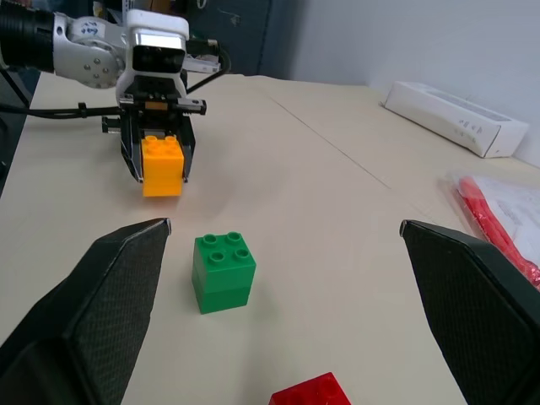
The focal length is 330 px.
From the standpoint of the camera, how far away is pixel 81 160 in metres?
0.317

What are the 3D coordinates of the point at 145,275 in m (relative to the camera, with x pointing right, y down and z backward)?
(-0.030, 0.018, -0.083)

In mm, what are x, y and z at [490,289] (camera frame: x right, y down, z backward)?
(43, 17, -64)

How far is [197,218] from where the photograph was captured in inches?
10.89

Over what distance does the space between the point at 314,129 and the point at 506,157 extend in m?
0.408

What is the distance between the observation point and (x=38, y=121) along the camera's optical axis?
14.41 inches

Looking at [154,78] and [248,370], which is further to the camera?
[154,78]

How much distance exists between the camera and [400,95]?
750 millimetres

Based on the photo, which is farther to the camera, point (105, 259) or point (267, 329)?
point (267, 329)

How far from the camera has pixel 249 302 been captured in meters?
0.215

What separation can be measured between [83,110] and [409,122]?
61.1cm

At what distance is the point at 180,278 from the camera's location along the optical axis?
219 mm

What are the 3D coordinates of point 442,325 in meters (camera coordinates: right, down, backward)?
(0.041, 0.029, -0.079)

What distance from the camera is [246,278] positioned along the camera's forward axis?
0.656ft

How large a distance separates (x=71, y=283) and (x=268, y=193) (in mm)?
276

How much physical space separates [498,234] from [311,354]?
0.254 meters

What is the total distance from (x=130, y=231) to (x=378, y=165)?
0.422 metres

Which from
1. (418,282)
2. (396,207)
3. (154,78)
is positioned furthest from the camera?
(396,207)

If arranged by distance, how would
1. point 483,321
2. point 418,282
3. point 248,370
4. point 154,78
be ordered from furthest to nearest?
point 154,78
point 248,370
point 418,282
point 483,321

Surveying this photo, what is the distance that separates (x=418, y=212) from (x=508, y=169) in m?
0.346

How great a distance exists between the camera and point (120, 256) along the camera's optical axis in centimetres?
7.0

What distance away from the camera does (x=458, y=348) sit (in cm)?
7.3

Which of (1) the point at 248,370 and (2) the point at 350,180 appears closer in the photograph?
(1) the point at 248,370
